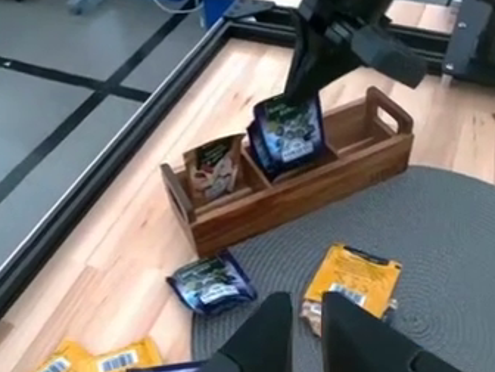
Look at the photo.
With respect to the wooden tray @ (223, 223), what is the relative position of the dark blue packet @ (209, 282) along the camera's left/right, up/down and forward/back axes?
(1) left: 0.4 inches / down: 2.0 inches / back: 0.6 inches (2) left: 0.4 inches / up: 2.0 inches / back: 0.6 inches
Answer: (1) left: 0.4 inches / down: 2.0 inches / back: 0.6 inches
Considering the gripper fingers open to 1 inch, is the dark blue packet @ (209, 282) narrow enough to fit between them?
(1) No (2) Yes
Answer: (1) No
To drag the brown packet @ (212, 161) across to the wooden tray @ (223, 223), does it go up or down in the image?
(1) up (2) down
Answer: (2) down
